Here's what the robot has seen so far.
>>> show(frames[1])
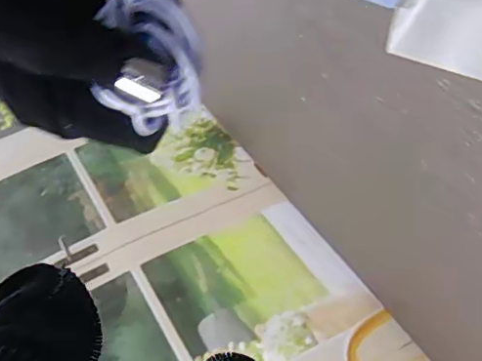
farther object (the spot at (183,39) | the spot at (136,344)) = the spot at (136,344)
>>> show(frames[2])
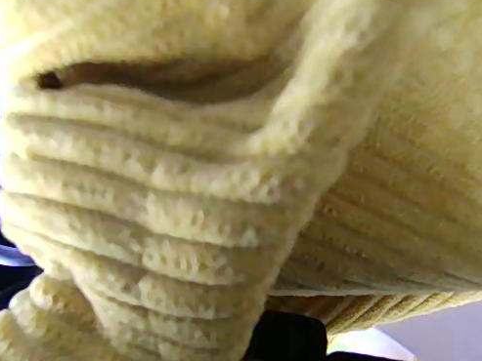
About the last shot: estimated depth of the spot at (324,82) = 8.4 cm
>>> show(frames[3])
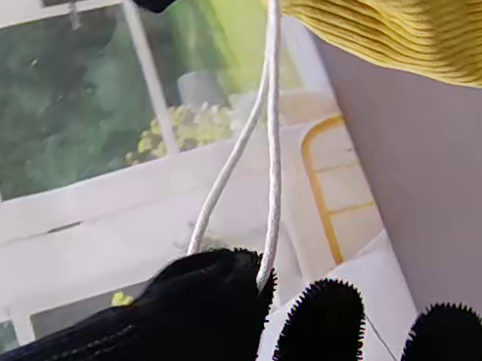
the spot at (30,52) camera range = 65.9 cm
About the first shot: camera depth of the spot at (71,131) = 24.5 cm
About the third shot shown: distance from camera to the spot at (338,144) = 66.7 cm
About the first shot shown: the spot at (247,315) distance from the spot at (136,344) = 12.8 cm
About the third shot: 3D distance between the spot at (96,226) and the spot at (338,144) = 30.6 cm
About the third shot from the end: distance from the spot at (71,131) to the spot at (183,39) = 7.1 cm
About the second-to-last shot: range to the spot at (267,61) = 8.8 cm
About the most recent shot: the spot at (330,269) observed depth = 62.3 cm
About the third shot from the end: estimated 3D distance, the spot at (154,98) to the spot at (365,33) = 14.3 cm
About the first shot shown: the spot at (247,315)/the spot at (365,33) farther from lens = the spot at (247,315)
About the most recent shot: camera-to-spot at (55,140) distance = 63.5 cm
